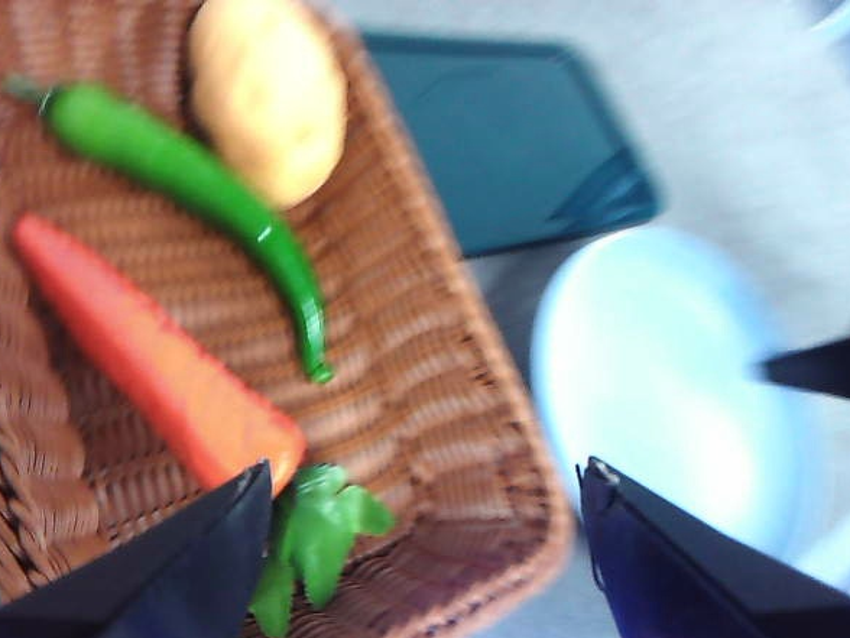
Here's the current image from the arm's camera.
Seen from the wrist camera, the carrot at (151, 363) is offset from the fingertips by 10 cm left.
Along the gripper's pointing direction, the wicker basket at (432, 418) lies ahead of the fingertips by 15 cm.
The green pepper at (194, 181) is positioned to the gripper's left.
